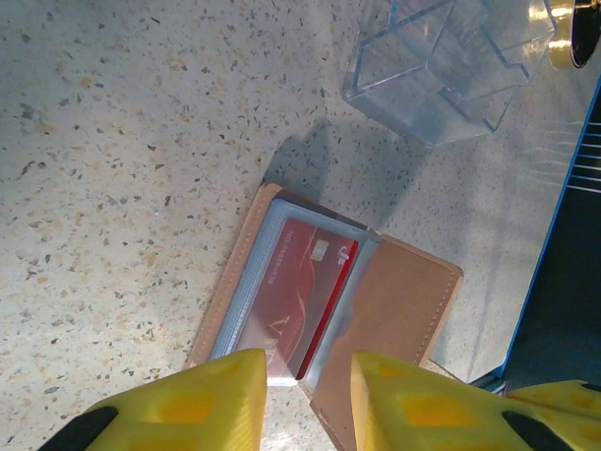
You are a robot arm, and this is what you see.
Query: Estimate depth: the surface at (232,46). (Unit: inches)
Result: 6.2 in.
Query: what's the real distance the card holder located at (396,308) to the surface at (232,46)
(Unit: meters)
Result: 0.135 m.
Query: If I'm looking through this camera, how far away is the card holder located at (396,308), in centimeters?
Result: 17.8 cm.
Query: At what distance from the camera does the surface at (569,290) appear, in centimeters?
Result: 63.1 cm.
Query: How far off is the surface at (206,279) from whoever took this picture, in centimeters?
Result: 17.7 cm.
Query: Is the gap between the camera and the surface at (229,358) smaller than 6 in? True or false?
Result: True.
